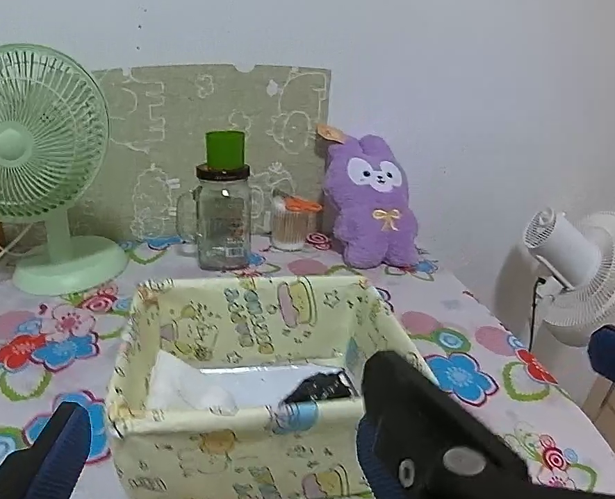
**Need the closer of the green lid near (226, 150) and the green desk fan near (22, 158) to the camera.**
The green desk fan is nearer.

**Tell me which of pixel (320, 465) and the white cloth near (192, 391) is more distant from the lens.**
The more distant is the white cloth near (192, 391).

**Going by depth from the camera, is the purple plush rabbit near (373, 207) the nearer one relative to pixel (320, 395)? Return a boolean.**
False

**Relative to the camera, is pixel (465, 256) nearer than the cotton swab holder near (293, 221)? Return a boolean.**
False

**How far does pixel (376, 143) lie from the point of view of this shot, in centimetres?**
Estimated at 68.9 centimetres.

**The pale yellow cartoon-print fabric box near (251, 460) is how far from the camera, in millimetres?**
The camera is 223 millimetres from the pale yellow cartoon-print fabric box near (251, 460).

